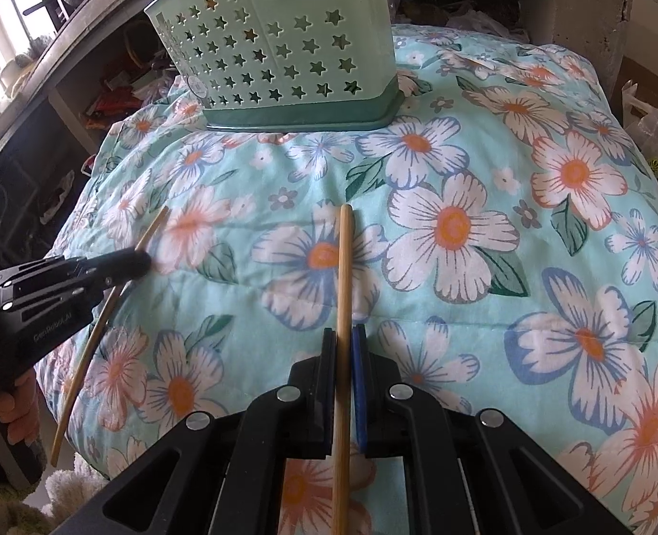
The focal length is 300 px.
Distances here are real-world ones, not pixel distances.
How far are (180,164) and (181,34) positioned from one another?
110 millimetres

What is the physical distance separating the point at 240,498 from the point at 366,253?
4.49 inches

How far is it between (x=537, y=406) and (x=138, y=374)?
0.197m

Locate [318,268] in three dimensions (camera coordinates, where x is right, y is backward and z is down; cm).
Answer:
(-0.5, -14.2, 0.0)

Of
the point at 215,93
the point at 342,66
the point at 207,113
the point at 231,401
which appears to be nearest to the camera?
the point at 231,401

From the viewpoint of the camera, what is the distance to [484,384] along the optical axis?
9.7 centimetres

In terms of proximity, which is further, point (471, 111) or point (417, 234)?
point (471, 111)

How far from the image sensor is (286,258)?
0.148 meters

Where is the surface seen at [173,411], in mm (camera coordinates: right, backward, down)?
(-79, -121, 73)

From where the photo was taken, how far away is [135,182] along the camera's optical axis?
0.225 metres

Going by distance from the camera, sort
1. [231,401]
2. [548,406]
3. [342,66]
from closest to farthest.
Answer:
[548,406]
[231,401]
[342,66]

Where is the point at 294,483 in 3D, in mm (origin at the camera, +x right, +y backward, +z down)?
(-15, -96, 88)

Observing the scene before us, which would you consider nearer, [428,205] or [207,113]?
[428,205]

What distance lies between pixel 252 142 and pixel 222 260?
0.321 ft

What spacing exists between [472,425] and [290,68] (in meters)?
0.202

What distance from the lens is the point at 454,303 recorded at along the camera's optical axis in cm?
11.4

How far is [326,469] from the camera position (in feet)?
0.320

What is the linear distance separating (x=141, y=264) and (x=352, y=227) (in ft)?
0.455

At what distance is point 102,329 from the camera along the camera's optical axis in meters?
0.157

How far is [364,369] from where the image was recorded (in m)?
0.091

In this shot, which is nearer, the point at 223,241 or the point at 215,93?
the point at 223,241

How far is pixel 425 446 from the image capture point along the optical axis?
0.188 feet

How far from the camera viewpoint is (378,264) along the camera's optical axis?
0.134 m
